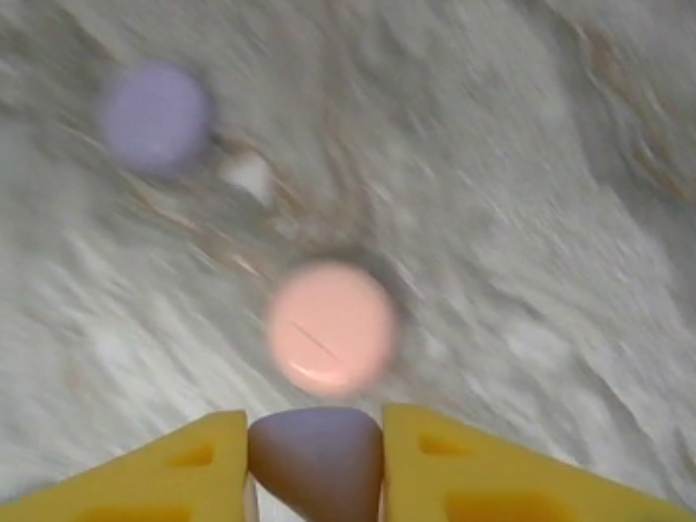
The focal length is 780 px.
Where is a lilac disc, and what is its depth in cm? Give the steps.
Pixel: (153, 110)
Opposite edges: (98, 120), (213, 120)
Span in pixels = 213 - 98 = 115 px
Actual span ≈ 5.0 cm
Distance from the camera = focal length × actual span / span in pixels = 780 × 5.0 / 115 = 33.9 cm
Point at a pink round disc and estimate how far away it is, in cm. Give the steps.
Pixel: (330, 322)
Opposite edges: (285, 282), (377, 375)
Span in pixels = √((377 - 285)² + (375 - 282)²) = 131 px
Actual span ≈ 4.8 cm
Distance from the camera = focal length × actual span / span in pixels = 780 × 4.8 / 131 = 28.6 cm
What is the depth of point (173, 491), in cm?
7.1
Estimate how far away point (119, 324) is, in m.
0.33
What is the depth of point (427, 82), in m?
0.33
